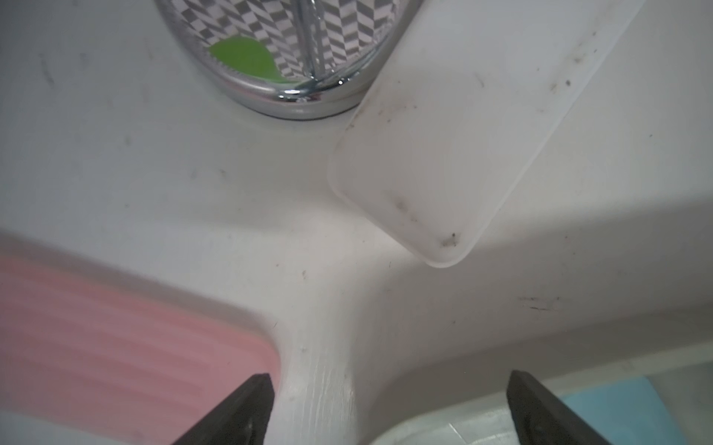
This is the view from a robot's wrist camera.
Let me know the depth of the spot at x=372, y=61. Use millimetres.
141 millimetres.
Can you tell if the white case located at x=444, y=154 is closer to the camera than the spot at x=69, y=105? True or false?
True.
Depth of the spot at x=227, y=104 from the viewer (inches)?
6.3 inches.
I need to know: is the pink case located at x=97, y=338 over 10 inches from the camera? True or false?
False.
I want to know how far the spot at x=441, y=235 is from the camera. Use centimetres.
13.2 centimetres.
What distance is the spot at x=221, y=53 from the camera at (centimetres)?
13.3 centimetres.
